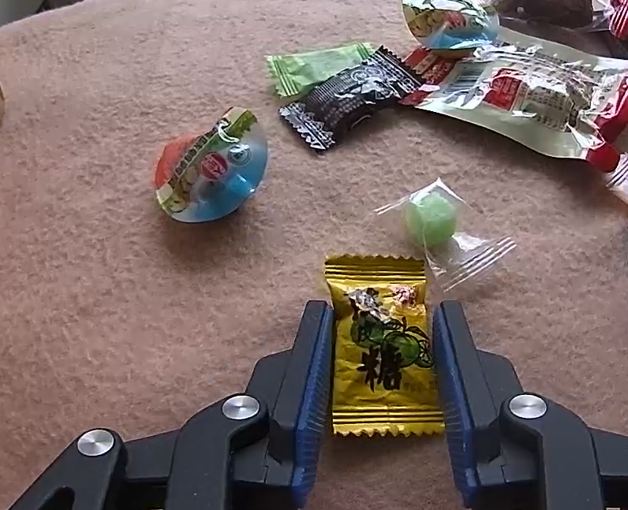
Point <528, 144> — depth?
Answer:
approx. 6.1 inches
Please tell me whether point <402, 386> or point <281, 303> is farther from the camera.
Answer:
point <281, 303>
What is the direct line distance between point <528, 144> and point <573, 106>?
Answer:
approx. 0.9 inches
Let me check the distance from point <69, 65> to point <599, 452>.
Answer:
approx. 10.6 inches
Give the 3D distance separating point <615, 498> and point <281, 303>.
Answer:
approx. 3.9 inches
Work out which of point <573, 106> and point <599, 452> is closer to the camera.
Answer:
point <599, 452>
